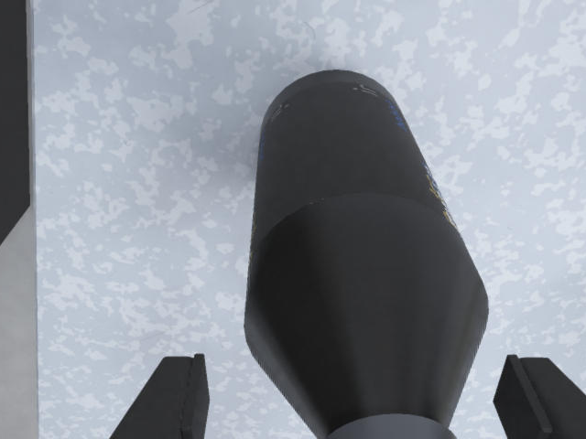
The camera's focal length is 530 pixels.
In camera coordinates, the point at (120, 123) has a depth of 23.3cm.
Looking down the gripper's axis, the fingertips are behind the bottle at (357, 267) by 1.8cm.
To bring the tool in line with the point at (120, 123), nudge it left.
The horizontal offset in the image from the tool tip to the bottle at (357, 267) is 0.2cm right.
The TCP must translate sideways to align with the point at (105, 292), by 11.3cm left.
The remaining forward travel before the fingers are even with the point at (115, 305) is 14.4cm.
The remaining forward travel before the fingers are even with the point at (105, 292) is 14.4cm.
